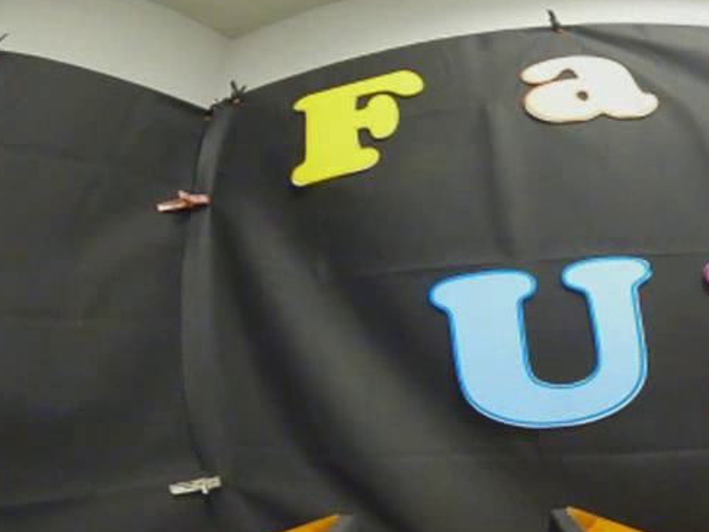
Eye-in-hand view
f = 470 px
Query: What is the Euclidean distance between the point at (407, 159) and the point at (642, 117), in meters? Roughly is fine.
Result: around 0.43 meters
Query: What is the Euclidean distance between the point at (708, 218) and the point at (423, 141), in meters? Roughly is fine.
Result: around 0.51 meters
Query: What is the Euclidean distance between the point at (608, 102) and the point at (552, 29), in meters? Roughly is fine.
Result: around 0.24 meters
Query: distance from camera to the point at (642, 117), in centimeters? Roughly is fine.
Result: around 64 centimeters
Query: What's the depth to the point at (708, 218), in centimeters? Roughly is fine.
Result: around 55 centimeters
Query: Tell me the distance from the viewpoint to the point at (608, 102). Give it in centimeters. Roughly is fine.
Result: around 67 centimeters
